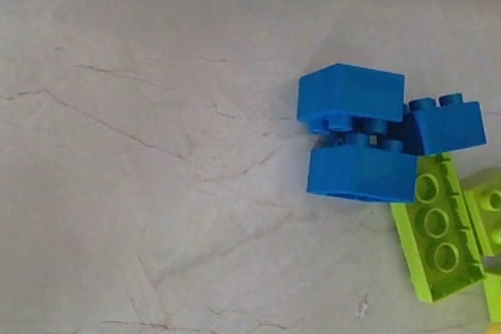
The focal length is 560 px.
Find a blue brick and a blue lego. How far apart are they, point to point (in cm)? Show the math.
Blue brick: pixel (443, 128), depth ≈ 22.5 cm
Blue lego: pixel (343, 97), depth ≈ 21.2 cm
Gap in the image plane ≈ 4.6 cm
Depth gap = 22.5 − 21.2 = 1.3 cm
Total distance = √(gap in the image plane² + depth gap²) = √(4.6² + 1.3²) = 4.8 cm
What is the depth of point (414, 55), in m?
0.261
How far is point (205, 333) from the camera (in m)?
0.221
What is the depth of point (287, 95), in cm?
24.0
